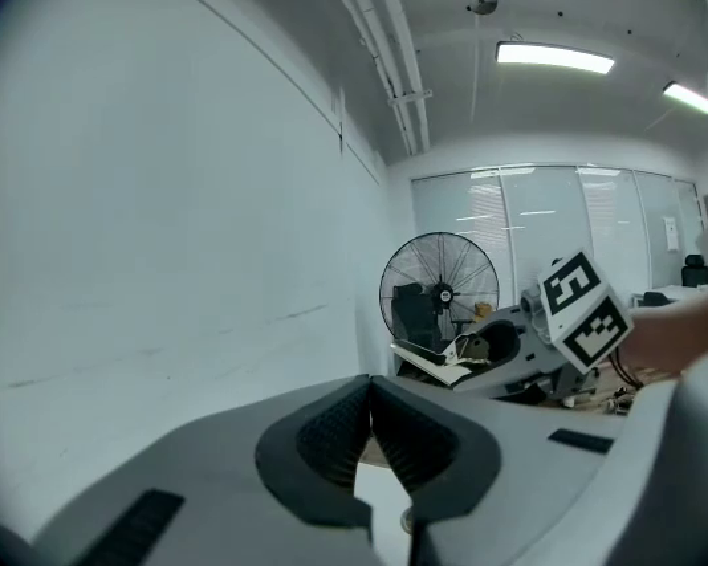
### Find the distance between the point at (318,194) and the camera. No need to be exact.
~94 centimetres

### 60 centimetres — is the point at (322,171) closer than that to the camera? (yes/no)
no

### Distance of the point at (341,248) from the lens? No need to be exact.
~113 centimetres

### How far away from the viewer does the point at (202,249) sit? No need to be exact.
~43 centimetres

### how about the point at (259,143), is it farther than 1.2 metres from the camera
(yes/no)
no

